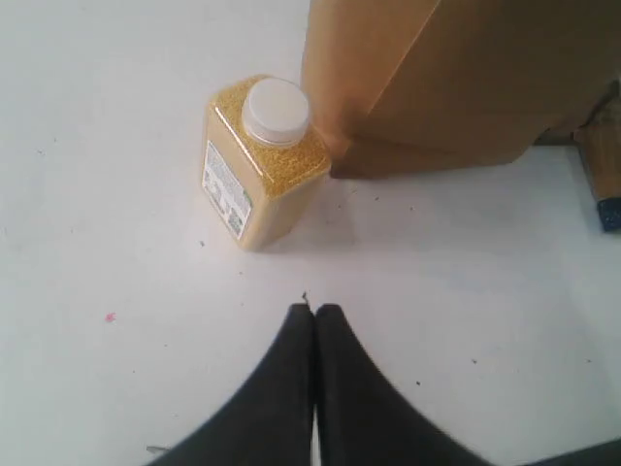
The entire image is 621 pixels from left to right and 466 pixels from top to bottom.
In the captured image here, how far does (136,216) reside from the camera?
387 millimetres

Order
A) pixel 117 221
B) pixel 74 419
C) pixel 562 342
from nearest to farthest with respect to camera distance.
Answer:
pixel 74 419
pixel 117 221
pixel 562 342

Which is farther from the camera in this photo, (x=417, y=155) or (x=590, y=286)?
(x=590, y=286)

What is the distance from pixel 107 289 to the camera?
1.174 ft

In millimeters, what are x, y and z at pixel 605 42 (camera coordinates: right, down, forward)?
(191, -109, 310)

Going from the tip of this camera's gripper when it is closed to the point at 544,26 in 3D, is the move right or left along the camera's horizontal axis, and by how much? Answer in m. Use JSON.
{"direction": "right", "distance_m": 0.138}

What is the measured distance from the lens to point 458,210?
18.69 inches

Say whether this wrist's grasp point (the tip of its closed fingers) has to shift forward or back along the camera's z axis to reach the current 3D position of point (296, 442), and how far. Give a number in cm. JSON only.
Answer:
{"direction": "back", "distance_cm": 5.6}

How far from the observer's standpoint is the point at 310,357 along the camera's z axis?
3.56 inches

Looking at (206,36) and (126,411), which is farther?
(206,36)

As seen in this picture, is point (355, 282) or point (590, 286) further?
point (590, 286)

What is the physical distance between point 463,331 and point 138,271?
0.909 ft

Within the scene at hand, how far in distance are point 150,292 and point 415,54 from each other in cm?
25.4

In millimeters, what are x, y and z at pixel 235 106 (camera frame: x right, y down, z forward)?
(-46, -65, 295)

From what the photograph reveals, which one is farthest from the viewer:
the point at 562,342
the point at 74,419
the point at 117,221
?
the point at 562,342

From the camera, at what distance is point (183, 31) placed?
0.480 meters

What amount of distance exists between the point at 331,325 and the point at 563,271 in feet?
1.472

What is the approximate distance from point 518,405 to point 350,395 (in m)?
0.392

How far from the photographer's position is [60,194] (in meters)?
0.379

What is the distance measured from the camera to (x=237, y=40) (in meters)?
0.493

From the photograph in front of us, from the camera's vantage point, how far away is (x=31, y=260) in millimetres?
353

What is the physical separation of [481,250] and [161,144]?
0.313 metres

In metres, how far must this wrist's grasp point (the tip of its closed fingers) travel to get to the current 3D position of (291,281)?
0.280

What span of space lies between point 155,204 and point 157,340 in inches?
4.35

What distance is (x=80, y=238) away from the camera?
0.368 meters

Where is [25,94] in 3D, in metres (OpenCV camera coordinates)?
(-0.239, -0.098, 0.407)

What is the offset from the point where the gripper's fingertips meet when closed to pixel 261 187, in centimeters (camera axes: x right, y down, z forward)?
(-3.1, -4.6, 17.1)
